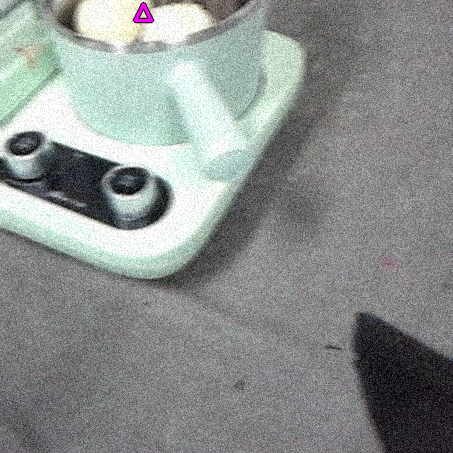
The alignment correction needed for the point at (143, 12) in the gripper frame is 0.3 centimeters left and 3.6 centimeters up.
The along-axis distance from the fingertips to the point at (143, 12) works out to 35.0 centimeters.
